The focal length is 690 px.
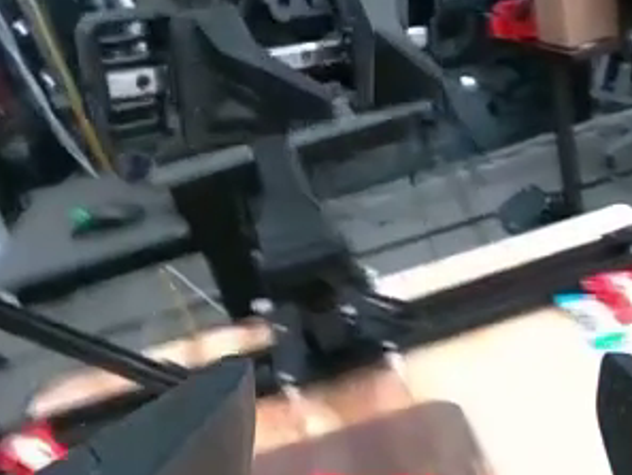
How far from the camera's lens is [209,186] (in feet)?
3.540

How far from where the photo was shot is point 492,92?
3.658 metres

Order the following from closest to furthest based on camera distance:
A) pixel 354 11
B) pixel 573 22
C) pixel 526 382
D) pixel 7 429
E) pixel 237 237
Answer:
pixel 354 11
pixel 526 382
pixel 7 429
pixel 237 237
pixel 573 22

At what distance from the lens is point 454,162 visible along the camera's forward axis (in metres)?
3.755

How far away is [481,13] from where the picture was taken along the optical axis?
350.6 centimetres

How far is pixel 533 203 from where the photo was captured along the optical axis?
2.909m

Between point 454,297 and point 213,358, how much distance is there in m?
0.286

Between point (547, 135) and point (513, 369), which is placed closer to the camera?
point (513, 369)

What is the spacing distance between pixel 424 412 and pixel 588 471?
129 mm

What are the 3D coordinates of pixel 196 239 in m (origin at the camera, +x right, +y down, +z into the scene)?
(-0.188, 0.004, 1.126)

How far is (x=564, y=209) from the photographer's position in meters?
2.826

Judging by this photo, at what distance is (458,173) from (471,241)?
0.918 meters

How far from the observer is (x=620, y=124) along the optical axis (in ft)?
11.087

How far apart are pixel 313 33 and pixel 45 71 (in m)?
3.486

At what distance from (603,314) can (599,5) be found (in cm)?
184.5

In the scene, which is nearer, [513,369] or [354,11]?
[354,11]

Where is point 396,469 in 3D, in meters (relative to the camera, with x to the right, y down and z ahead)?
(0.059, 0.169, 0.491)

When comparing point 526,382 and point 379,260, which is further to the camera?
point 379,260

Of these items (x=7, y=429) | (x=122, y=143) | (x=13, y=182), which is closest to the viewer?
(x=122, y=143)

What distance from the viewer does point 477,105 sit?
3681 millimetres

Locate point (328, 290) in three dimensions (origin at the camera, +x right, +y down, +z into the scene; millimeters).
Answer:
(14, 53, 681)

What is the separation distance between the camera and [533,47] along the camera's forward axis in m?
2.506

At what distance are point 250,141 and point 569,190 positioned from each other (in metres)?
2.691
